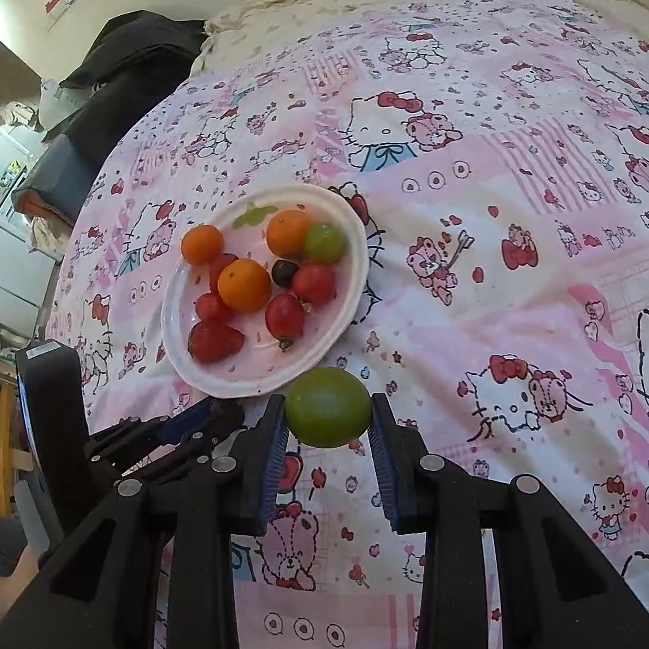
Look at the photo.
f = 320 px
If the white plate at pixel x=258, y=369 stays put, does the lime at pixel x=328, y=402 need a nudge closer to the camera or farther from the camera to meet it?
=> Farther
Assess: is the lime too wide for a finger spread of 0.045m?
=> No
